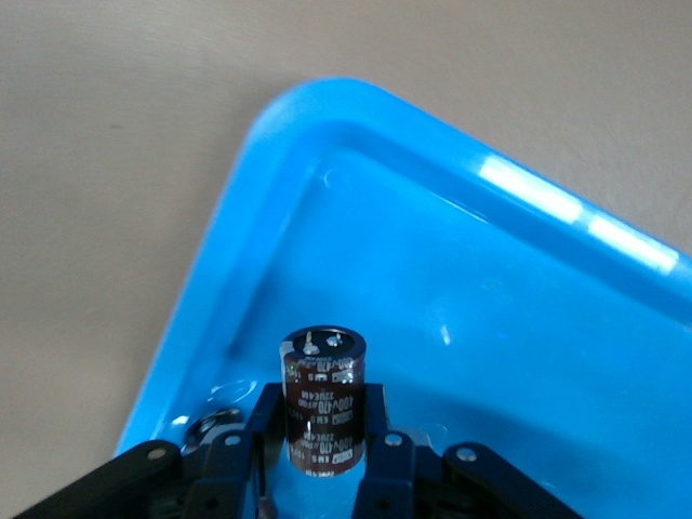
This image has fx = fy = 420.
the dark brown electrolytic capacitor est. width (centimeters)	3
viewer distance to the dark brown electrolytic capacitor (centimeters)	14
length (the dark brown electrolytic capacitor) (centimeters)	5
